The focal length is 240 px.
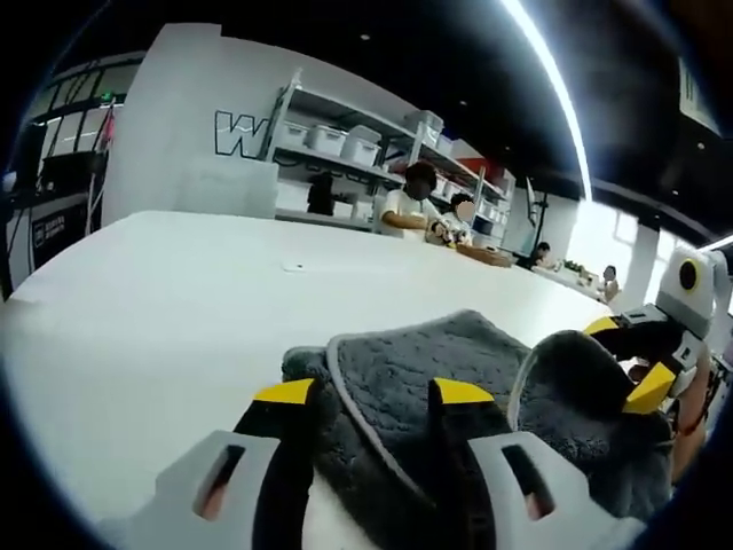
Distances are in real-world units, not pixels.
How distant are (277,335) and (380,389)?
0.108 metres

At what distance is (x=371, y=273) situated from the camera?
1.573 ft

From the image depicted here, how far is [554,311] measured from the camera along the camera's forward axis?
56.4 centimetres

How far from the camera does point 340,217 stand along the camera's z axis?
2.510 meters

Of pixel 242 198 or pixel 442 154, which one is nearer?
pixel 242 198

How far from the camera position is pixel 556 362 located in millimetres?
118

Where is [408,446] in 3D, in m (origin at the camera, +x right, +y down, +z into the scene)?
(0.020, 0.090, 0.105)

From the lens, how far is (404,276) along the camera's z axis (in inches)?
20.40

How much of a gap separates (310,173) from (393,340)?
103.55 inches

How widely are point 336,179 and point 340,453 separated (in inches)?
112.03

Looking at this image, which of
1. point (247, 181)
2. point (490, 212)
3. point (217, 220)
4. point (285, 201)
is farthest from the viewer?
point (490, 212)

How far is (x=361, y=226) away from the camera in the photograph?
251.2 centimetres

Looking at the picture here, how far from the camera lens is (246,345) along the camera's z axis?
6.91 inches

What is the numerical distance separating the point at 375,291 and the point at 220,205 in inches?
33.51

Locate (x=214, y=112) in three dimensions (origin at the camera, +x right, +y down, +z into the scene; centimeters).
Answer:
(-152.6, -158.9, 158.5)

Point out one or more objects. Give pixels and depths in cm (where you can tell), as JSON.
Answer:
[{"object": "white table", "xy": [172, 285], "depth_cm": 21.7}, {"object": "grey towel", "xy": [424, 378]}]

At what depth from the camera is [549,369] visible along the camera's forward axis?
0.118 meters

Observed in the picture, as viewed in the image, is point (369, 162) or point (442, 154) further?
point (442, 154)
